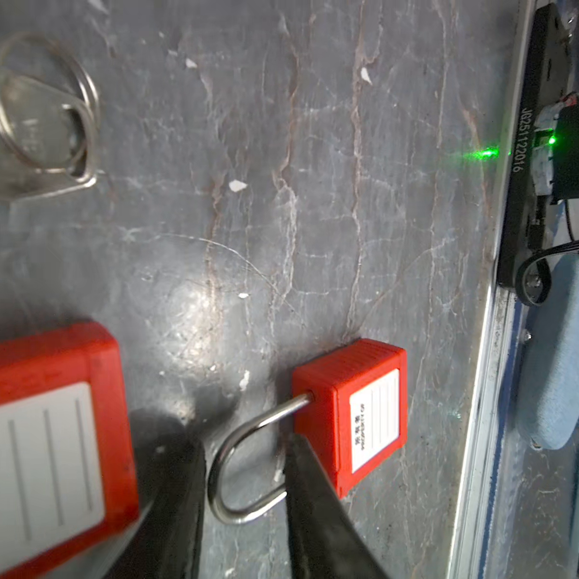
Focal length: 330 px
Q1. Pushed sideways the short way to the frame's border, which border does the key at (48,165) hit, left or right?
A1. left

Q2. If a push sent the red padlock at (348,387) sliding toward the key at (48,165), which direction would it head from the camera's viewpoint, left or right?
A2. left

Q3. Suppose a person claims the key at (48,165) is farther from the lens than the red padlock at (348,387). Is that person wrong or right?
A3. wrong

